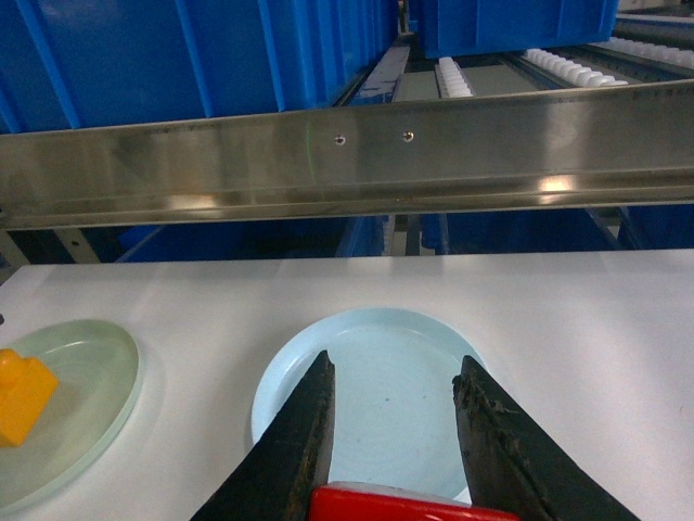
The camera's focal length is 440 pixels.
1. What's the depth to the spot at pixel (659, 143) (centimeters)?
The camera is 33.8 centimeters from the spot at pixel (659, 143).
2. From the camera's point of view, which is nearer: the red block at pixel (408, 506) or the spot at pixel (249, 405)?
The red block at pixel (408, 506), by the look of it.
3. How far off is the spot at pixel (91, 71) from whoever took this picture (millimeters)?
Depth: 372 millimeters.
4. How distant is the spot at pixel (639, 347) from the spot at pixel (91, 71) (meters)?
Just about 0.522 meters.
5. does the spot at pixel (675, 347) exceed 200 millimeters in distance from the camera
yes
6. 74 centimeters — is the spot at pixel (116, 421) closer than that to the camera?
yes
